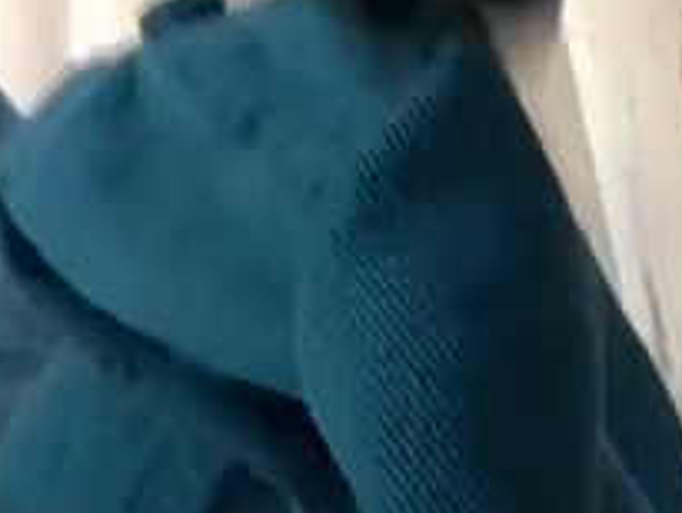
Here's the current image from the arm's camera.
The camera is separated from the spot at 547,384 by 78 mm.
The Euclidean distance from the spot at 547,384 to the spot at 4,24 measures 507 mm.
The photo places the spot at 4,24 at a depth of 537 mm.
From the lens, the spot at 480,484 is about 73 mm away.
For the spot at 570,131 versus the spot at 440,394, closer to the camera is the spot at 440,394.
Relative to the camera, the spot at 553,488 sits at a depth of 74 mm.
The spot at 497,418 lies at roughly 76 mm from the camera.
